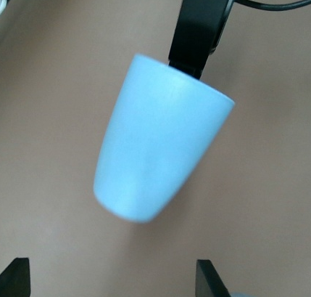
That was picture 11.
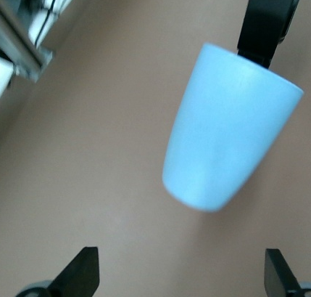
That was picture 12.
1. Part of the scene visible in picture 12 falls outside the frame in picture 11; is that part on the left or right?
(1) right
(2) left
(2) left
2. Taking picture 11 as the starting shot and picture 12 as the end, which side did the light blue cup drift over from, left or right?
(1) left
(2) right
(1) left
